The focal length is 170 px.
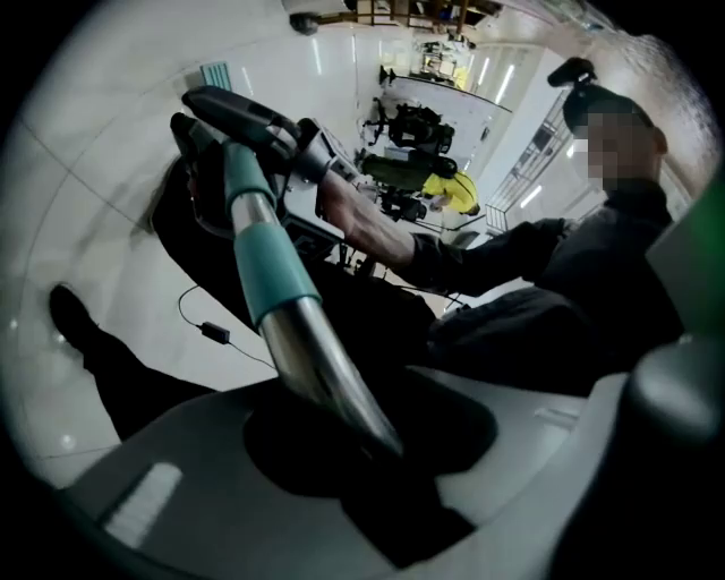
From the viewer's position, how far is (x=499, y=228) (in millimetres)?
3899

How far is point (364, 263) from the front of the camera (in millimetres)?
1931

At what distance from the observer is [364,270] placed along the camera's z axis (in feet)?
6.21

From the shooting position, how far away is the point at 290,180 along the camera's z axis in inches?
4.93

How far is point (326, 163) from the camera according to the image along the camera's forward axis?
0.460 feet

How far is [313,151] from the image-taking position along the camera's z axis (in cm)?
12.8

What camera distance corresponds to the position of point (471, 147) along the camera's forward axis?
2452 millimetres
